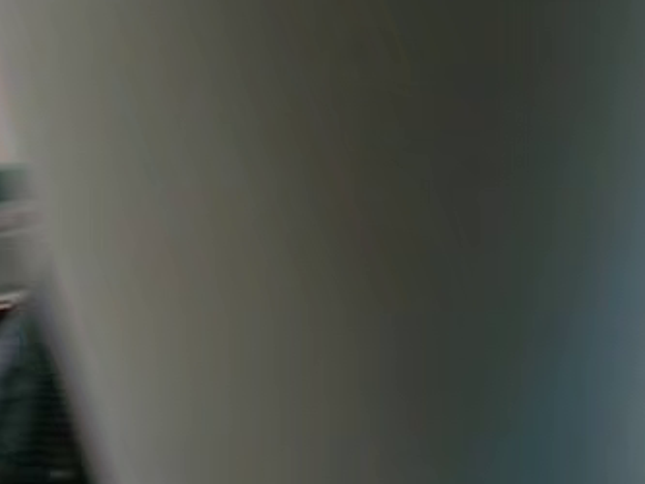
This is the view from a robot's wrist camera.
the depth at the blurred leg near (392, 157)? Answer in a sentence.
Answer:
From the lens, the blurred leg near (392, 157) is about 7.2 centimeters away.
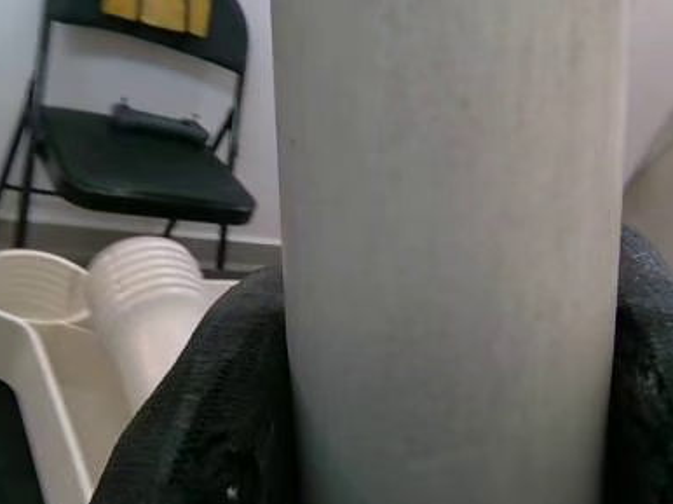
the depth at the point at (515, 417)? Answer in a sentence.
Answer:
From the lens, the point at (515, 417) is about 6.3 centimeters away.
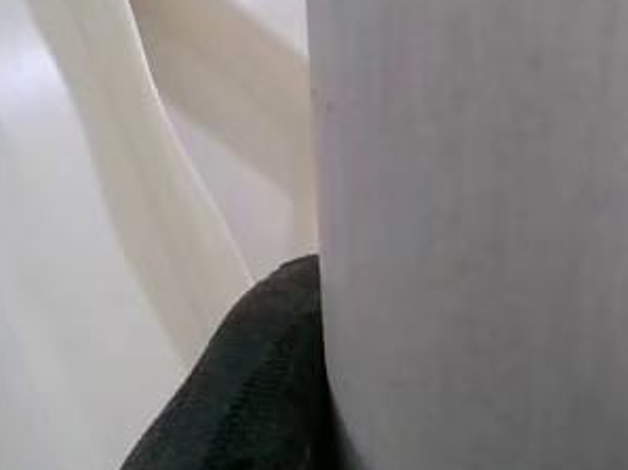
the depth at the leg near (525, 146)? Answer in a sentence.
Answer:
From the lens, the leg near (525, 146) is about 5.8 centimeters away.
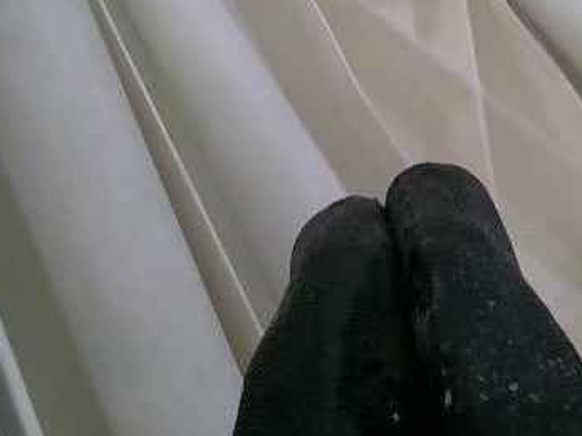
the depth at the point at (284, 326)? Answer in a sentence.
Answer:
From the lens, the point at (284, 326) is about 6.8 centimeters away.
